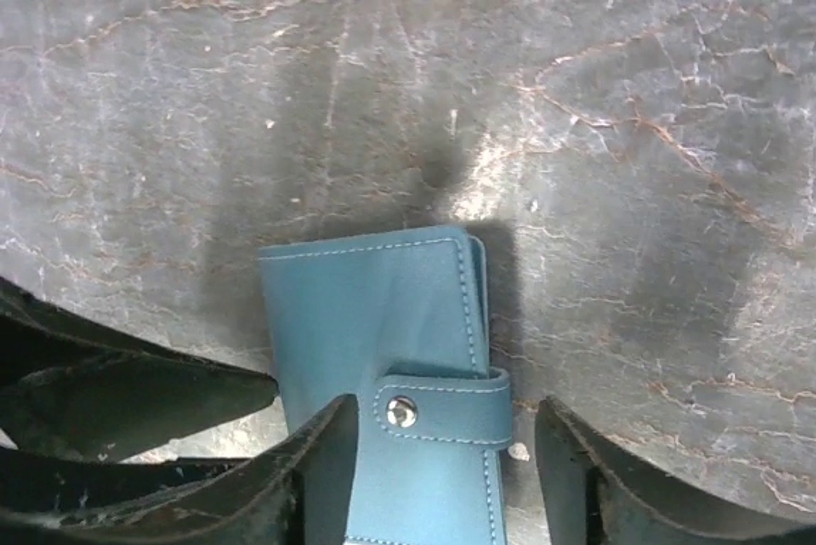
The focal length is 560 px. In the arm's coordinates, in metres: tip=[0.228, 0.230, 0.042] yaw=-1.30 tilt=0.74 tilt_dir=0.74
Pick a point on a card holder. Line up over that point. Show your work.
Card holder: at (377, 316)
Where the gripper would land: (460, 396)
Offset right in the image: about -0.027 m
Offset up in the image: about 0.021 m
Image right, in the arm's axes = (cos(yaw), sin(yaw)) = (cos(-1.30), sin(-1.30)) = (0.267, -0.964)
Image up, in the arm's axes = (-sin(yaw), cos(yaw)) = (0.964, 0.267)
Move = offset right * image right + offset up * image up = -0.027 * (0.267, -0.964) + 0.021 * (0.964, 0.267) = (0.013, 0.032) m
New position = tip + move = (0.228, 0.230) + (0.013, 0.032) = (0.241, 0.262) m
Length of the move = sqrt(0.013^2 + 0.032^2) = 0.035 m
Lined up before moving (within 0.02 m)? 0.035 >= 0.02, so no
